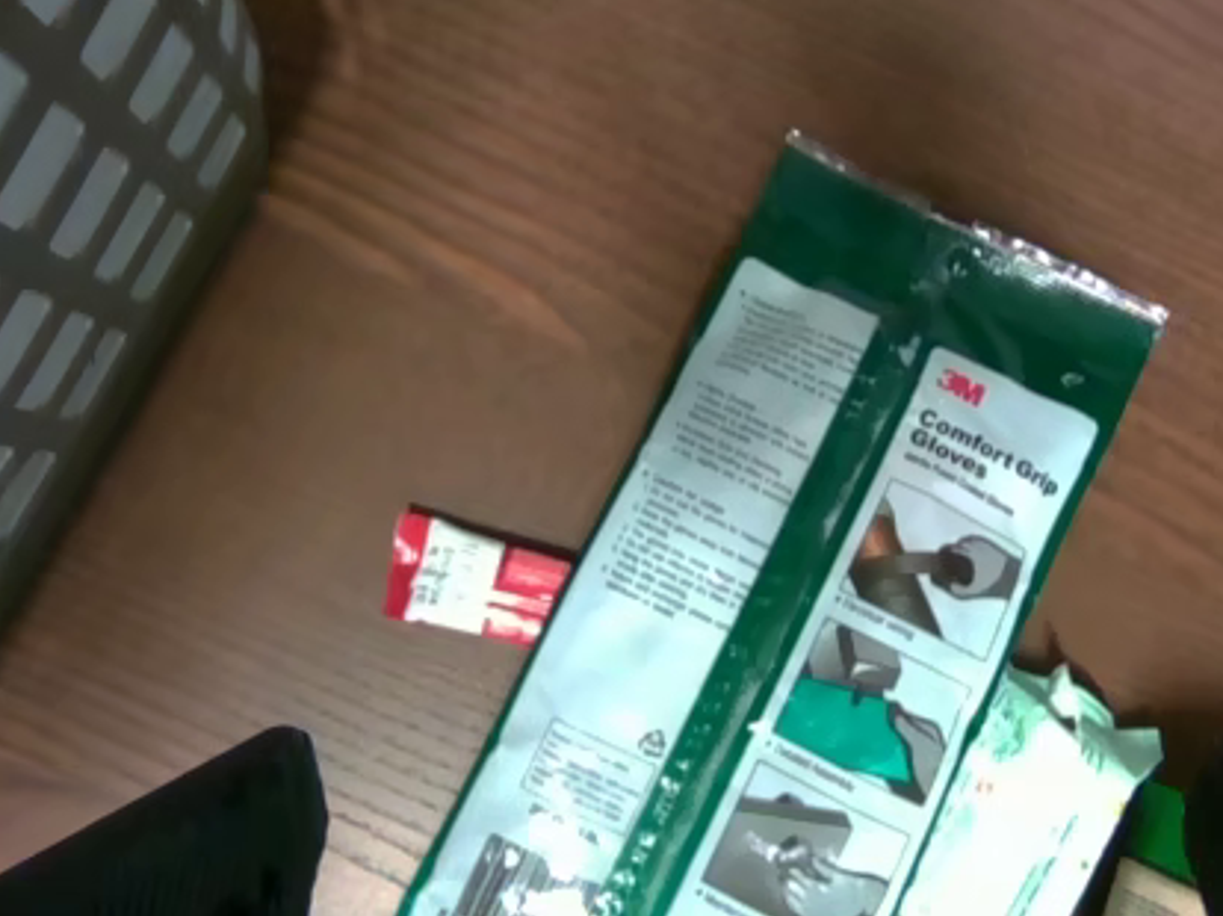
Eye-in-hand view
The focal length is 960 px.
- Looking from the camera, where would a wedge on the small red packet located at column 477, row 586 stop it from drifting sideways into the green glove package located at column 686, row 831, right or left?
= right
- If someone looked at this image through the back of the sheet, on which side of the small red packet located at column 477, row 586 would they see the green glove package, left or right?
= left
